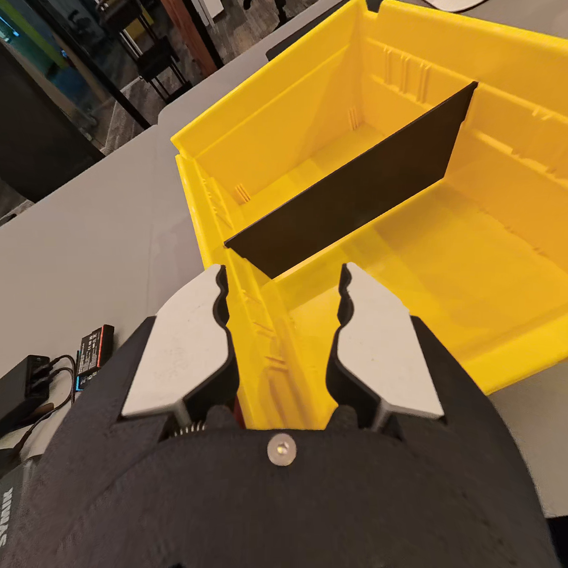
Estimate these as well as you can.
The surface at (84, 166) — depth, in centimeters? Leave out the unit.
78.3
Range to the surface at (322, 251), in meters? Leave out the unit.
0.233
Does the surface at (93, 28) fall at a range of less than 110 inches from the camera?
no
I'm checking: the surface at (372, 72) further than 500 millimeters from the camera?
no
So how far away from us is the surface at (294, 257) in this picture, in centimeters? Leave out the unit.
21.9
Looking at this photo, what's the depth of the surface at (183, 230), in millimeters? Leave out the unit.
344
